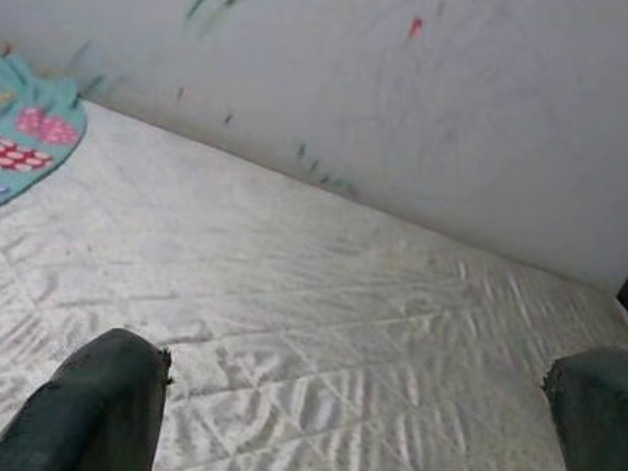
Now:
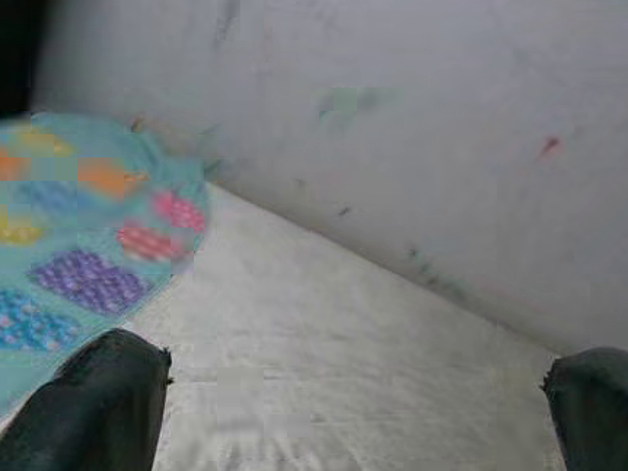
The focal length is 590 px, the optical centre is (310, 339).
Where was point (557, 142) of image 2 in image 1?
[421, 21]
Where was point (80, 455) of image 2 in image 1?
on the gripper
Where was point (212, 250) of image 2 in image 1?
[81, 159]
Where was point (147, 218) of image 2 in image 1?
[11, 133]
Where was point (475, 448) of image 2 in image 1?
[339, 313]
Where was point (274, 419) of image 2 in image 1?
[125, 295]
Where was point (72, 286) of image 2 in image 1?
out of view
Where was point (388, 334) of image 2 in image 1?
[265, 225]
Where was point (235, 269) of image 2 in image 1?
[105, 175]
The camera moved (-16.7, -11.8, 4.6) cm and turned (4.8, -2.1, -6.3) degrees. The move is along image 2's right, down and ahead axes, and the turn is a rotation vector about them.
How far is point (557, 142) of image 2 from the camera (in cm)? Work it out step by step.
In image 1: (421, 21)
Lens distortion: small
Without the rotation = (421, 21) rotated by (-4.8, 2.1, 6.3) degrees = (469, 94)
Parallax in x = 469 - 557 = -88 px
Pixels from centre = 469 - 310 = 159 px
Depth = (focal length * move right - pixels from centre * move ahead) / parallax = (590 * (-16.7) - 159 * 4.6) / (-88) = (-9853 - 731.4) / (-88) = -10584.4 / (-88) = 120.3 cm
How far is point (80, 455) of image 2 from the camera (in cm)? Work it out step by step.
In image 1: it moves with the camera, so can't triangulate
Depth by eye: about 6.5 cm
